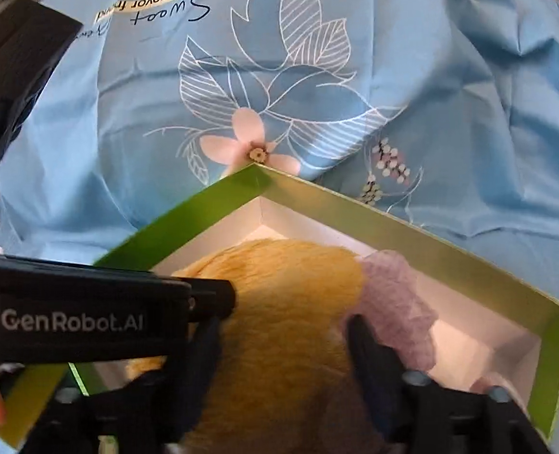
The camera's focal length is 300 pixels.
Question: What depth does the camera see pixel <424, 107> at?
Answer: The camera's distance to pixel <424, 107> comes out to 0.220 metres.

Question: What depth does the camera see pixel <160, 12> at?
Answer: The camera's distance to pixel <160, 12> comes out to 0.198 metres.

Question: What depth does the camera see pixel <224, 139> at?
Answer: The camera's distance to pixel <224, 139> comes out to 0.236 metres.

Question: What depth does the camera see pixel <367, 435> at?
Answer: The camera's distance to pixel <367, 435> comes out to 0.089 metres.

